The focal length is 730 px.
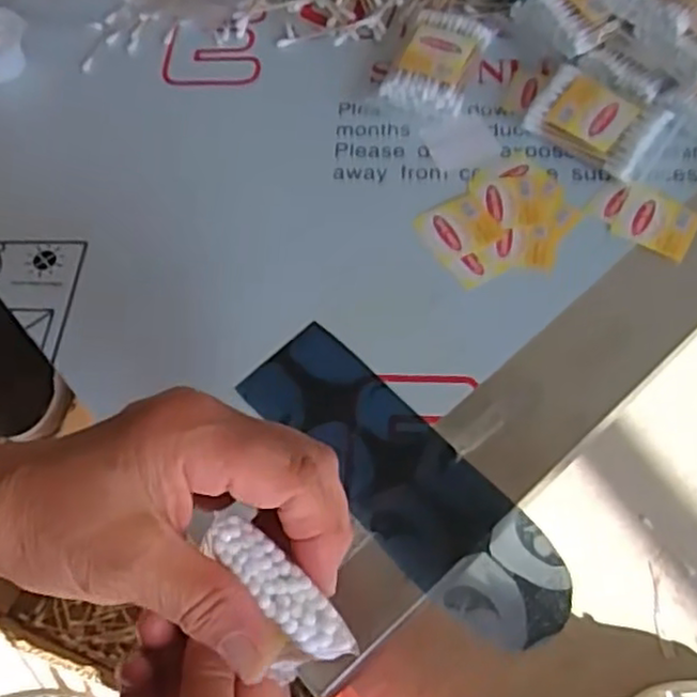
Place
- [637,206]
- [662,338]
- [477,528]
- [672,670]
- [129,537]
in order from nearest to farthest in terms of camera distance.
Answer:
1. [129,537]
2. [477,528]
3. [662,338]
4. [637,206]
5. [672,670]

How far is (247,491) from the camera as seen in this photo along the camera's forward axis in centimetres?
23.2

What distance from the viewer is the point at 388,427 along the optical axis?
0.377 m

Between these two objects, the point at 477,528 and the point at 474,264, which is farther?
the point at 474,264

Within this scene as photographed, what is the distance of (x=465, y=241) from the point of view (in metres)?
0.428

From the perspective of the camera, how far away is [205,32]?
1.728 ft

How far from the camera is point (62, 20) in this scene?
53.8 cm

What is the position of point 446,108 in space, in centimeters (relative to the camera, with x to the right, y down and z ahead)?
(6.3, -15.3, 46.5)

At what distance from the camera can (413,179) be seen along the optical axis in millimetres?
456

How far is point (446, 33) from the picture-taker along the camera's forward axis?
1.582 ft

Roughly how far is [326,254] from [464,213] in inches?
7.42

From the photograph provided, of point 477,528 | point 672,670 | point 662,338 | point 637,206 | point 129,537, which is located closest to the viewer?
point 129,537

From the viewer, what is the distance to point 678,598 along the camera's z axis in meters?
0.755

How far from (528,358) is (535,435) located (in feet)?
0.145

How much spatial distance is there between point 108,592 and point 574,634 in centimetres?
64.5

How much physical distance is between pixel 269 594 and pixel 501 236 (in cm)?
26.5

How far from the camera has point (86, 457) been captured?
0.740 feet

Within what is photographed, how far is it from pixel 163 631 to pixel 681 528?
66.5 centimetres

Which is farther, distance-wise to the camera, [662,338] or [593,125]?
[593,125]

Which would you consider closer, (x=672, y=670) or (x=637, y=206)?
(x=637, y=206)

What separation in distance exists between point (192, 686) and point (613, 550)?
2.011 feet

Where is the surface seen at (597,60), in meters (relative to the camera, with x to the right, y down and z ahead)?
(0.161, -0.187, 0.472)

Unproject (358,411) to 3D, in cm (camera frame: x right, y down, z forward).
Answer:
(0.5, 3.3, 38.0)
